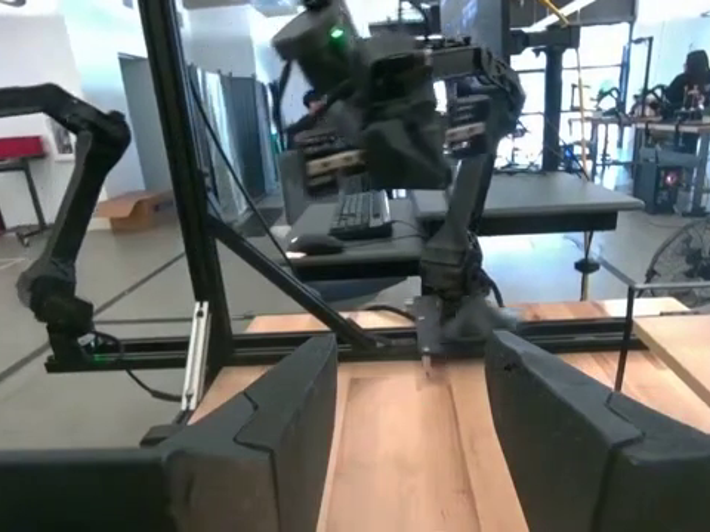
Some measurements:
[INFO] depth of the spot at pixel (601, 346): 67.3 cm.
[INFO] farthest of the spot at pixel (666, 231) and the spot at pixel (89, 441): The spot at pixel (666, 231).
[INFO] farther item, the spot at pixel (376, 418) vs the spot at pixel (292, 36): The spot at pixel (376, 418).
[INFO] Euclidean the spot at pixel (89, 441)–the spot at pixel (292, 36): 195.1 cm.
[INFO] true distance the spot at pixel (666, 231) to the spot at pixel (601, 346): 390.3 cm.
